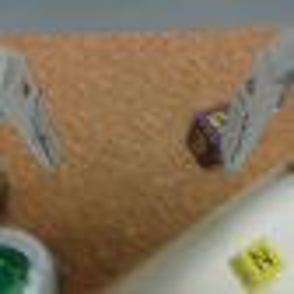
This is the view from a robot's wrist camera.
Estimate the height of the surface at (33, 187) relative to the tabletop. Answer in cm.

It's 0.0 cm up.

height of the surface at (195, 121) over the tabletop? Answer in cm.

Its height is 3.2 cm.

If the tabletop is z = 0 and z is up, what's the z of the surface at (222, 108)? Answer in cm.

Its height is 3.6 cm.

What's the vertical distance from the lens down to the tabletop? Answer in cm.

The camera is at 25.7 cm.

